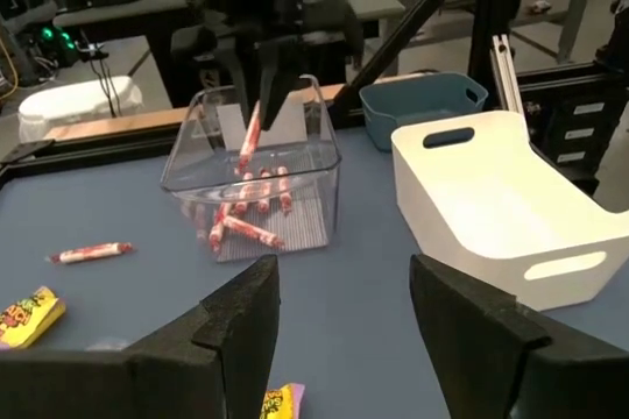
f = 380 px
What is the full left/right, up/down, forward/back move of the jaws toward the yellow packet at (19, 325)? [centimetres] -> left 26.4 centimetres, down 14.7 centimetres, forward 17.4 centimetres
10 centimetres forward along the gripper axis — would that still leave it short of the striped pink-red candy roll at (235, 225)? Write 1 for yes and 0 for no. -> 1
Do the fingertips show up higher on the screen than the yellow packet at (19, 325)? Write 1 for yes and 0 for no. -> 1
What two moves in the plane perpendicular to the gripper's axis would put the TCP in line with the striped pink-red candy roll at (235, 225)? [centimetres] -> left 7.8 centimetres, down 7.1 centimetres
